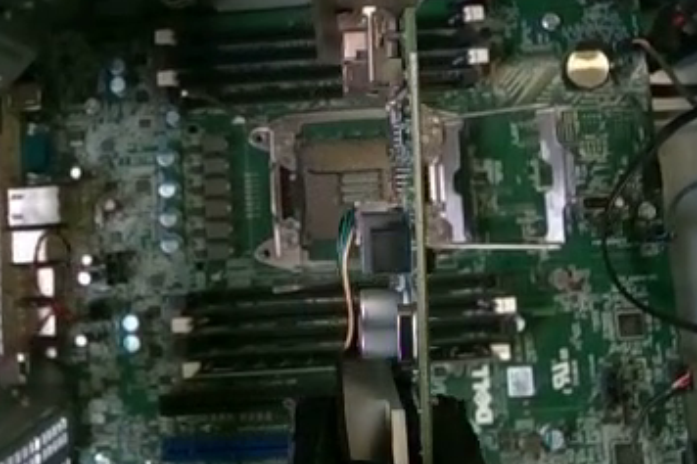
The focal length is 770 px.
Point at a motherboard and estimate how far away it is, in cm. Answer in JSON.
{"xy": [214, 161], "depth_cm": 37.1}
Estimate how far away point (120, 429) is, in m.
0.366
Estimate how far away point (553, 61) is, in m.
0.373
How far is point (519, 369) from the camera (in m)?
0.357
